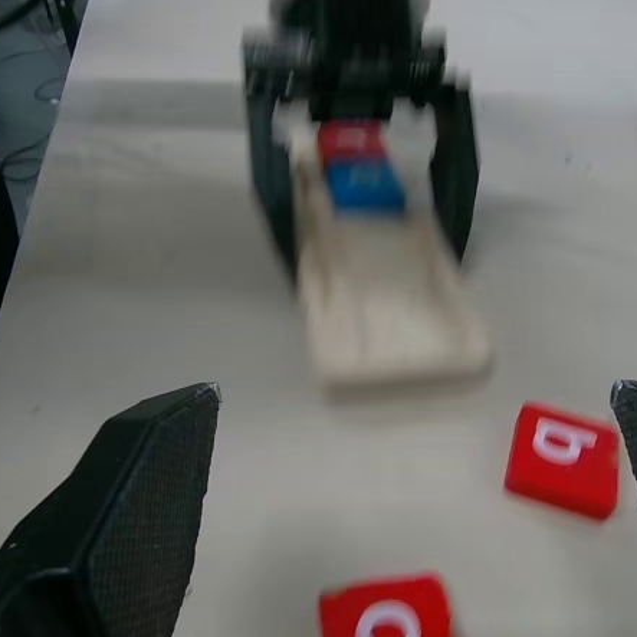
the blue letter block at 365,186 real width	0.030 m
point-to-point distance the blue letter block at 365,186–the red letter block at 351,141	0.032 m
